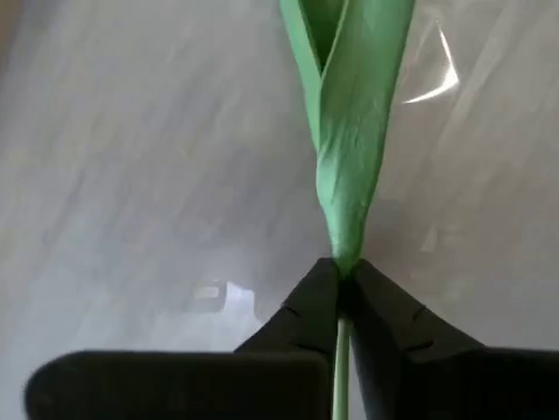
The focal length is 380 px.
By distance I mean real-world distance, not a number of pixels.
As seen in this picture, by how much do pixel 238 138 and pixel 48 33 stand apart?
0.197 ft

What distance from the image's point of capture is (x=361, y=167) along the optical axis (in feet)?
0.307

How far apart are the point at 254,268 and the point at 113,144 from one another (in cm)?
5.4

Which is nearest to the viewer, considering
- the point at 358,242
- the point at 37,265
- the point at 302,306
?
the point at 302,306

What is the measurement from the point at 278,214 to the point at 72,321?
7.3cm

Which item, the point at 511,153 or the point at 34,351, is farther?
the point at 34,351

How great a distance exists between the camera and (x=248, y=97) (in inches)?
4.15

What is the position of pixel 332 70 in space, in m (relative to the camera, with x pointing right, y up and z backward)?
(0.013, 0.034, -0.091)

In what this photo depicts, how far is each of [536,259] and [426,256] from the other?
1.24 inches

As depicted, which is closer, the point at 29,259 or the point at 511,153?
the point at 511,153

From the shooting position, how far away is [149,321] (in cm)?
11.8

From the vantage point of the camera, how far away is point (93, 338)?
12.1 centimetres

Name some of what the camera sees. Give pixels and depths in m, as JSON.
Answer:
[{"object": "folded green leaf", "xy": [345, 175], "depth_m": 0.094}]

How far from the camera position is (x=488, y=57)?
0.097m

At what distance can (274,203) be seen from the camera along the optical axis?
108 millimetres

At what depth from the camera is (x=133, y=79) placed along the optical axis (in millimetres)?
109

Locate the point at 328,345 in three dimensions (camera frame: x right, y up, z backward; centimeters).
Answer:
(0.8, -2.2, -6.1)

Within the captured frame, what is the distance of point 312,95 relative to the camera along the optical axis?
0.094 metres
